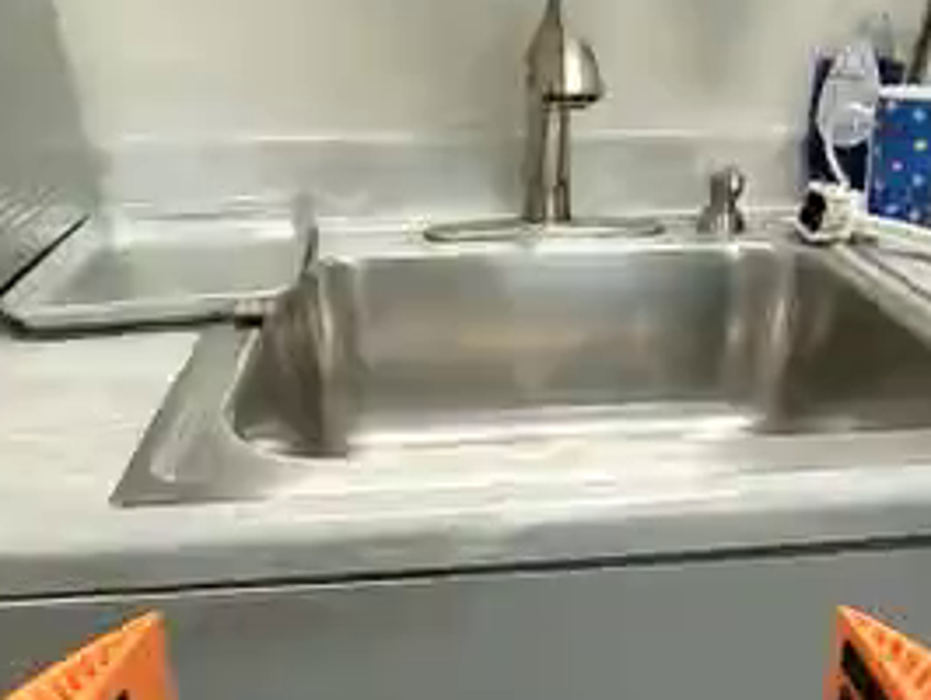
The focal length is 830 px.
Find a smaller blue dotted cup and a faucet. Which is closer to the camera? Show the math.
Smaller blue dotted cup: at (922, 113), depth ~ 80.3 cm
Faucet: at (565, 68), depth ~ 64.4 cm
Compare the depths: 64.4 < 80.3
Closer: faucet
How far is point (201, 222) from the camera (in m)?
0.926
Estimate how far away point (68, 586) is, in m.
0.453
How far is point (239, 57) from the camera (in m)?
0.886
